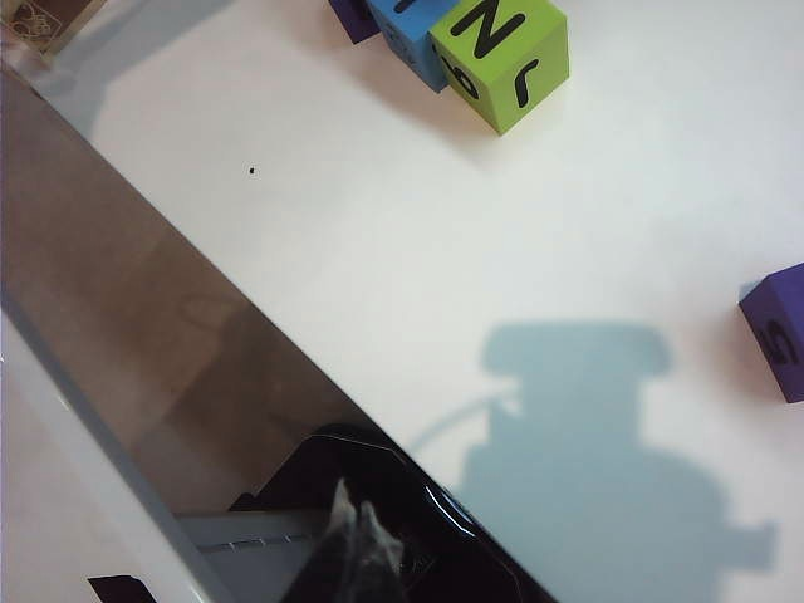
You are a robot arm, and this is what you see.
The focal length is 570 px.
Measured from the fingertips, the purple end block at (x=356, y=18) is 33.5 cm away.
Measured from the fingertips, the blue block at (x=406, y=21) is 28.0 cm away.
